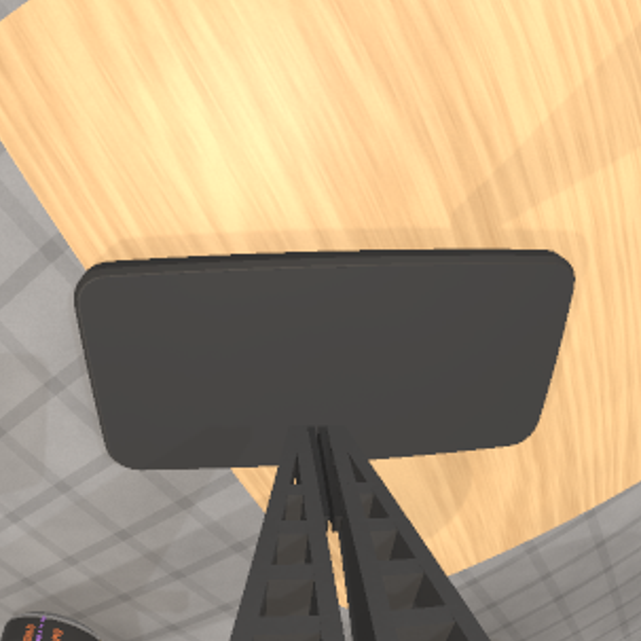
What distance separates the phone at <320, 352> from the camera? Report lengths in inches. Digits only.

5.8

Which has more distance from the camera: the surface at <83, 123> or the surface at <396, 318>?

surface at <396, 318>

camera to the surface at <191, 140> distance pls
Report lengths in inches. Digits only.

4.9

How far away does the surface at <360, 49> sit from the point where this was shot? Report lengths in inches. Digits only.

4.7

